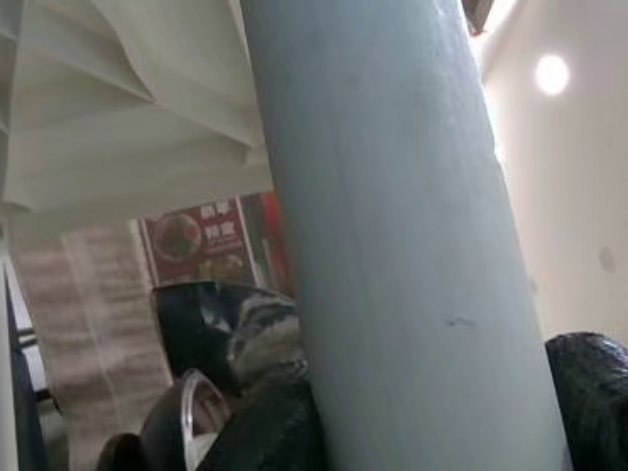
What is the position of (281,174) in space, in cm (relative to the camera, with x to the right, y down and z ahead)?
(-0.4, -0.7, 8.3)

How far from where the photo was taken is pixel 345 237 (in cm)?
7.7

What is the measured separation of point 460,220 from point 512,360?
0.017 m

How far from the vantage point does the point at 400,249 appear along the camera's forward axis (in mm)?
75

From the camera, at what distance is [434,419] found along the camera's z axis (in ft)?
0.232

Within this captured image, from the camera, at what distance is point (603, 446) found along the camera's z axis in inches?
2.69

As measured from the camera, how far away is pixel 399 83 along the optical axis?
7.9cm

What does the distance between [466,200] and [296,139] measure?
2.1cm

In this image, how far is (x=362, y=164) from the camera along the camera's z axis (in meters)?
0.077

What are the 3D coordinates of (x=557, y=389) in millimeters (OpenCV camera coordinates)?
(29, 18, 78)

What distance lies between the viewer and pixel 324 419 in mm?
77

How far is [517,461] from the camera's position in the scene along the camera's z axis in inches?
2.68

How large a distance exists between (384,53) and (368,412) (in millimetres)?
41

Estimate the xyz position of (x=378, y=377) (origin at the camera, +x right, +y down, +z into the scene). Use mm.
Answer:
(7, 16, 74)

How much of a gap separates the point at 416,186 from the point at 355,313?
0.051 feet

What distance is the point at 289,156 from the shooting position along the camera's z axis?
81mm
